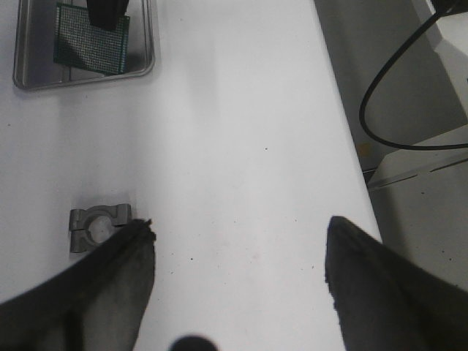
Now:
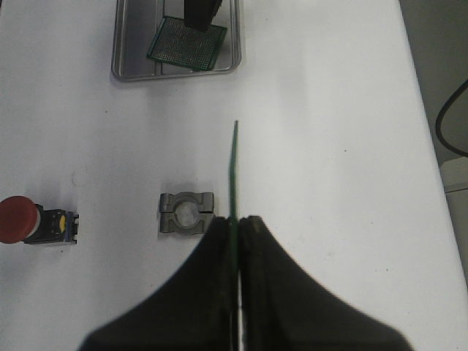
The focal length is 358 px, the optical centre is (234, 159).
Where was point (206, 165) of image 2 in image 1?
[122, 175]
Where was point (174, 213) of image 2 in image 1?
[86, 230]
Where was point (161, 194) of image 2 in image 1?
[71, 211]
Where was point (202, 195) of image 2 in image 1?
[117, 207]
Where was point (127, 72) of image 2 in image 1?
[32, 81]
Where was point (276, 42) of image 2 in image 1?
[192, 41]
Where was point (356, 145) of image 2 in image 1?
[276, 142]
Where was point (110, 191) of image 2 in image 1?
[15, 213]
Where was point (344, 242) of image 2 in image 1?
[268, 243]
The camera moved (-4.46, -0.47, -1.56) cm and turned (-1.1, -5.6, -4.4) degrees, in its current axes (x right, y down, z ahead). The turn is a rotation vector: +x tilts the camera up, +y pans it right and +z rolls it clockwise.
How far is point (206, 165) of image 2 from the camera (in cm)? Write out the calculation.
Match in image 1: (122, 175)
Lens distortion: small
With the camera's turn undone = (122, 175) rotated by (1.1, 5.6, 4.4) degrees = (159, 161)
Shift in x = 159 - 206 = -47 px
Pixels from centre = 159 - 234 = -75 px
Depth = (focal length * move right - pixels from centre * move ahead) / shift = (358 * (-4.46) - (-75) * (-1.56)) / (-47) = (-1596.68 - 117) / (-47) = -1713.68 / (-47) = 36.5 cm
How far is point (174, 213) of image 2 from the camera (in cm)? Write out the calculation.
Match in image 1: (86, 230)
Lens distortion: small
With the camera's turn undone = (86, 230) rotated by (1.1, 5.6, 4.4) degrees = (121, 211)
Shift in x = 121 - 174 = -53 px
Pixels from centre = 121 - 234 = -113 px
Depth = (focal length * move right - pixels from centre * move ahead) / shift = (358 * (-4.46) - (-113) * (-1.56)) / (-53) = (-1596.68 - 176.28) / (-53) = -1772.96 / (-53) = 33.5 cm
